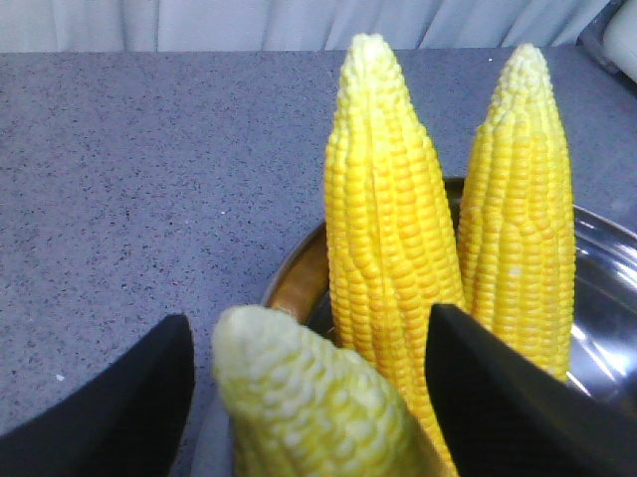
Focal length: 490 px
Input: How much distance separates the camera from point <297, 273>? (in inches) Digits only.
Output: 7.2
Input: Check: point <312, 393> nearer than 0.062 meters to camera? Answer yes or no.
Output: no
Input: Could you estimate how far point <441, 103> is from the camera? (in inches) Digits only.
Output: 21.0
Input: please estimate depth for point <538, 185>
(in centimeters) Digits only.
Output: 19.6
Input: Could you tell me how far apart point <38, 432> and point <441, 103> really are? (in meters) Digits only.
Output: 0.520
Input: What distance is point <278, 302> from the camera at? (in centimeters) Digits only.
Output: 17.6
